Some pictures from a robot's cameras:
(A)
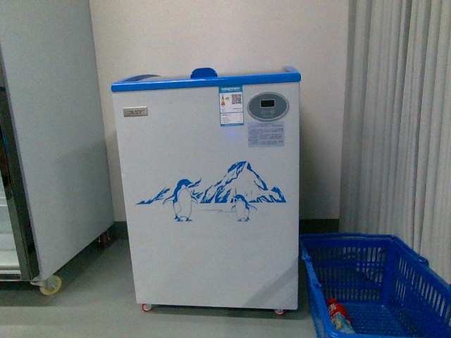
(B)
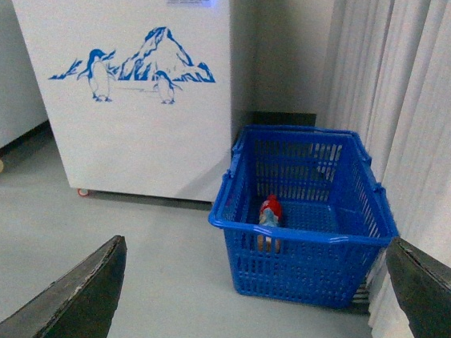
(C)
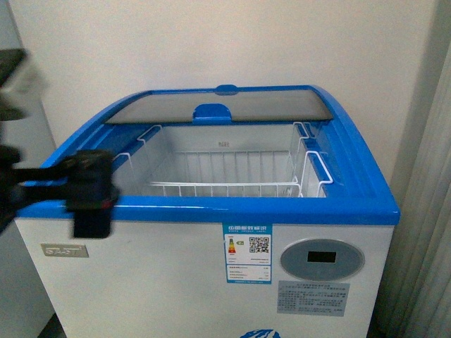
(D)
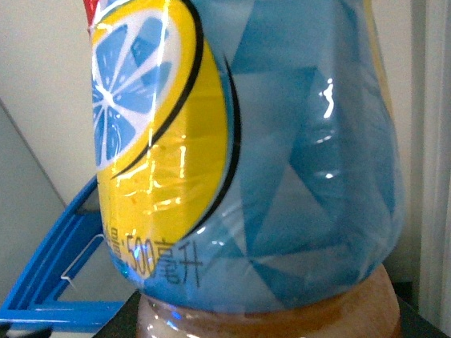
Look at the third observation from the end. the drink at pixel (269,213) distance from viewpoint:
854 mm
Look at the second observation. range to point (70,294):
72 mm
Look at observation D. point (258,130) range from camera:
68 mm
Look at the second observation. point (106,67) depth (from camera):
765 mm
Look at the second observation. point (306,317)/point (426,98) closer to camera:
point (426,98)
